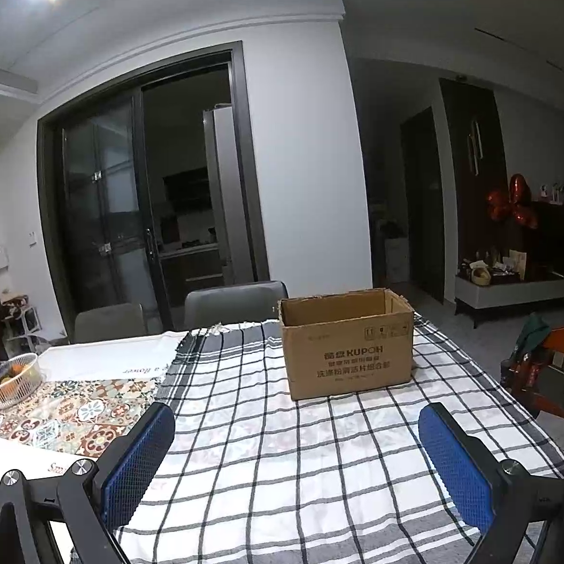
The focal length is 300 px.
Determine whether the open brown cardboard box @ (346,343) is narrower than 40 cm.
Yep.
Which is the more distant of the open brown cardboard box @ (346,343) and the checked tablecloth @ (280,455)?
The open brown cardboard box.
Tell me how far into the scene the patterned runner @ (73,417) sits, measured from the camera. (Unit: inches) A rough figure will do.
Approximately 20 in.
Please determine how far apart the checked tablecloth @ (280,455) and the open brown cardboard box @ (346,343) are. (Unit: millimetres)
Approximately 212 mm.
